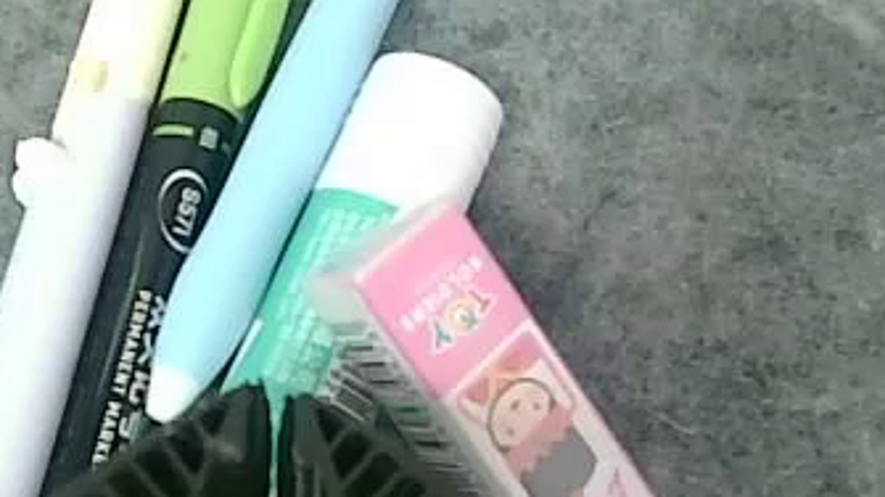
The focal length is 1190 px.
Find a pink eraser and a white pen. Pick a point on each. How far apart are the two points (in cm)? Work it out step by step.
Pink eraser: at (431, 323), depth ~ 13.3 cm
White pen: at (75, 175), depth ~ 15.8 cm
Offset in the image plane ~ 4.9 cm
Depth offset = 15.8 - 13.3 = 2.5 cm
Total distance = sqrt(offset in the image plane**2 + depth offset**2) = sqrt(4.9**2 + 2.5**2) = 5.5 cm
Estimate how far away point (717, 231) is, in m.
0.170
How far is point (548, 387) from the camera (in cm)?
13.7
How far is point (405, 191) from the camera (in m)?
0.153
